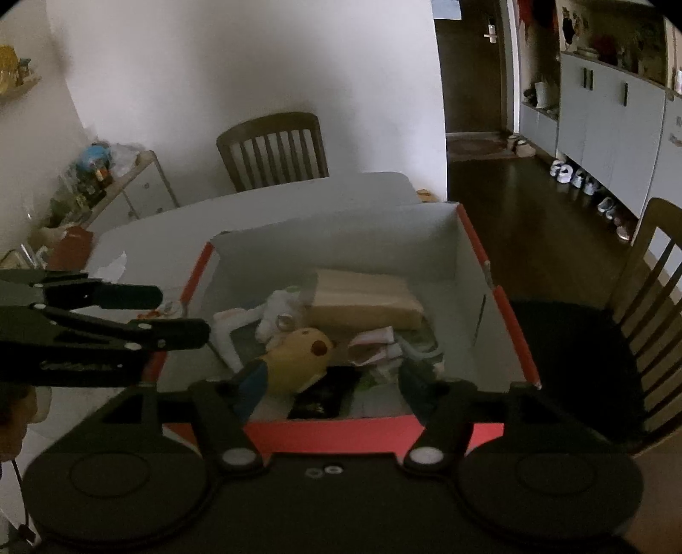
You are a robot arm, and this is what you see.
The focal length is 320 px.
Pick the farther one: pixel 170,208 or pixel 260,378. Pixel 170,208.
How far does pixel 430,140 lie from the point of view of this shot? Around 4.0 feet.
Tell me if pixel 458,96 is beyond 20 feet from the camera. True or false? False.
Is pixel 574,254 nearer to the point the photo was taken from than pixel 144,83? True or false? False.
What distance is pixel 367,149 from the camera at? Around 4.1 feet.
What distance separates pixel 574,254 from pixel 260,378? Around 6.0 feet.
